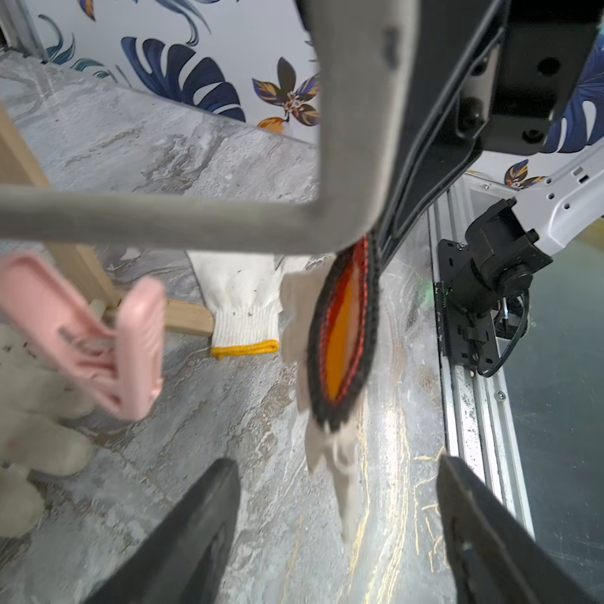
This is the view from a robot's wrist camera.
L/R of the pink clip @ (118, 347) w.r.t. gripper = Left
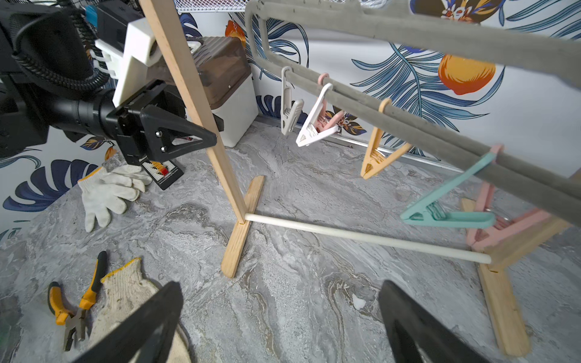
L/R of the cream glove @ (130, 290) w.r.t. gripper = Left
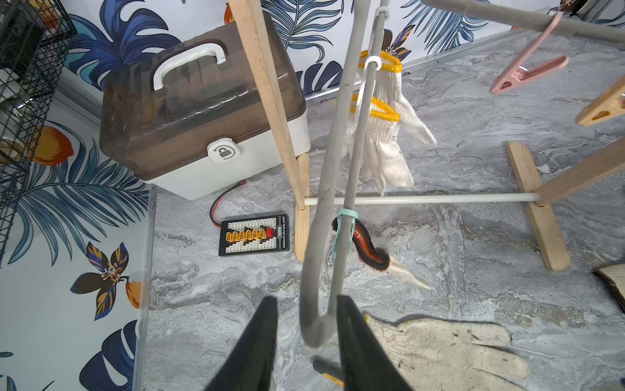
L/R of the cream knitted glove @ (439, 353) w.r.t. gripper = Right
